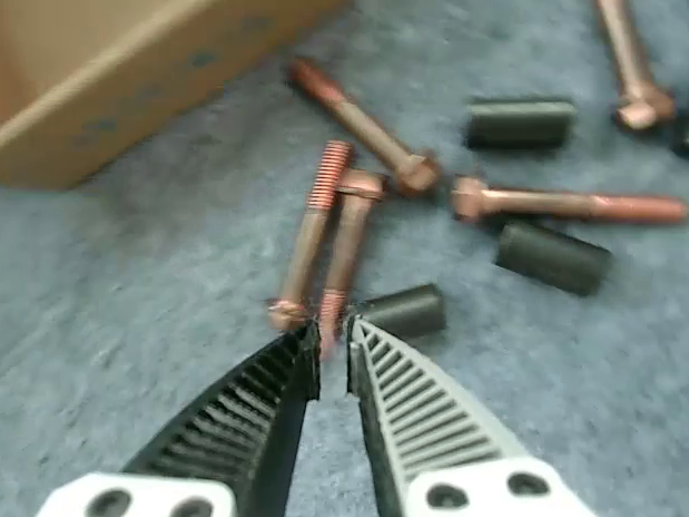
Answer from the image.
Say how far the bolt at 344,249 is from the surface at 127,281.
roughly 10.2cm
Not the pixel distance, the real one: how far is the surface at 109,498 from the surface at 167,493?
roughly 0.9cm
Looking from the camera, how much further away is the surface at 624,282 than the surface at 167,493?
roughly 9.9cm
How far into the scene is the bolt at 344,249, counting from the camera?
roughly 18.6cm
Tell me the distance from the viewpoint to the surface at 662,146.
roughly 16.8cm
